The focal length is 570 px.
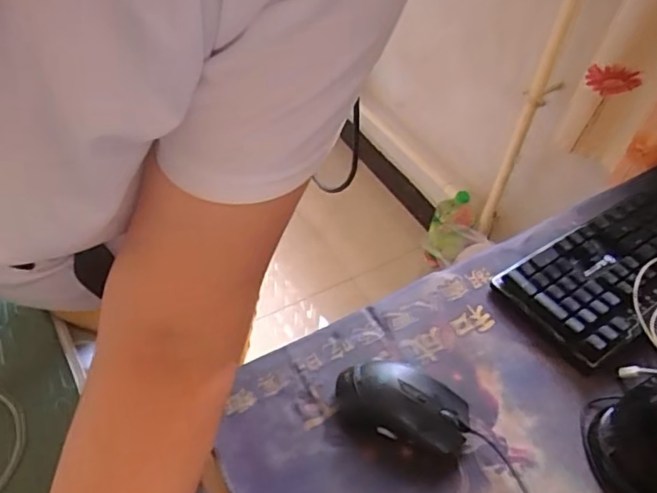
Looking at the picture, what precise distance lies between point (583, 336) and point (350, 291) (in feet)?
3.181

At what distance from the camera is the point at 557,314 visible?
55.2 centimetres

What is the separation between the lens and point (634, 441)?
48.5cm

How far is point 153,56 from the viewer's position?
0.683 feet

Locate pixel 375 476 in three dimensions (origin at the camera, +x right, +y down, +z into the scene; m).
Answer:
(0.039, 0.189, 0.471)

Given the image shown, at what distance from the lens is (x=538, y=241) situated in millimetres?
646

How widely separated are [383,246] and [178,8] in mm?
1370

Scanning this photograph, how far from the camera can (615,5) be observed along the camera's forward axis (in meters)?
0.847

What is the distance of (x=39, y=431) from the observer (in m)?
0.657

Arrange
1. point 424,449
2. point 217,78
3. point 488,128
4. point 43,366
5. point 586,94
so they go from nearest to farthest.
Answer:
point 217,78 → point 424,449 → point 43,366 → point 586,94 → point 488,128

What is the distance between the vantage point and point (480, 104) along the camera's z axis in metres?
1.193

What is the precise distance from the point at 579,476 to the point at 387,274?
1016 mm

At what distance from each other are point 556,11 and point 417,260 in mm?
716

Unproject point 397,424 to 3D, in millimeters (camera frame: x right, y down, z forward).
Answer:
(57, 147, 472)

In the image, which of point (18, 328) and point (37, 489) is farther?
point (18, 328)

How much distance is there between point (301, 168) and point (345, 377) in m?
0.281

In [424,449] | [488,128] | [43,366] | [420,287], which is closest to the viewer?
[424,449]

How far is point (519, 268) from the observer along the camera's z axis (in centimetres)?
59.1

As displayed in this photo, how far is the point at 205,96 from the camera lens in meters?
0.229

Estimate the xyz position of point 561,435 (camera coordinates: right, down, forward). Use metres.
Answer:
(0.206, 0.167, 0.506)

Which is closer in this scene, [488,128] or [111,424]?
[111,424]

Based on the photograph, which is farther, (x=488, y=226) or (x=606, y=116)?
(x=488, y=226)

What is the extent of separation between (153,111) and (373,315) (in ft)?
1.262
